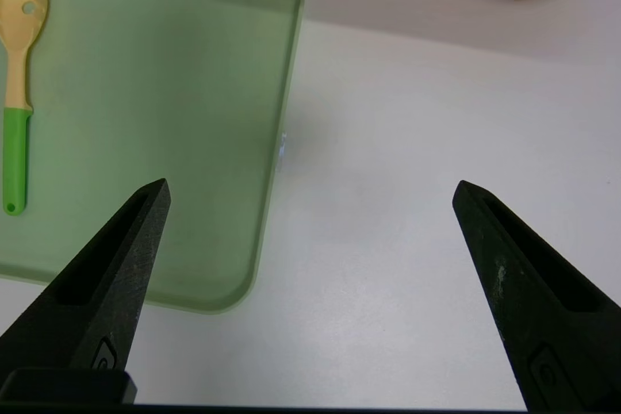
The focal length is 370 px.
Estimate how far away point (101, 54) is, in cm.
27.4
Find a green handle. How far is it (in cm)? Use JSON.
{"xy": [15, 121], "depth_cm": 26.3}
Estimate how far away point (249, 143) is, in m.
0.277
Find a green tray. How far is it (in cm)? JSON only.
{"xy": [166, 115], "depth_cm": 27.6}
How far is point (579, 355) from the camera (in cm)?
6.5
